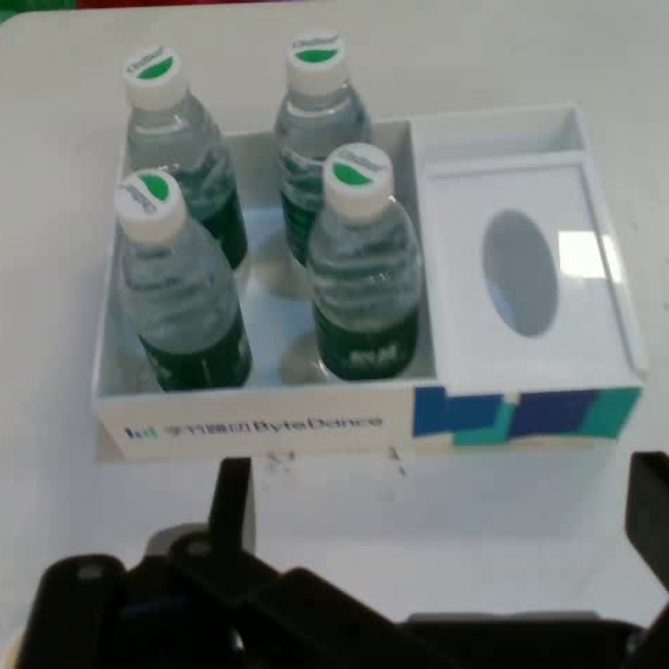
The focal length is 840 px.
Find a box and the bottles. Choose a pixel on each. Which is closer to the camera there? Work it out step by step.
Box: at (255, 428), depth ≈ 49.2 cm
Bottles: at (358, 266), depth ≈ 41.1 cm
Depths: 41.1 < 49.2
Closer to the camera: bottles
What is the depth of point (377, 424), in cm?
48.8
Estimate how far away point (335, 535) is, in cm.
49.0
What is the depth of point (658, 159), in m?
0.602
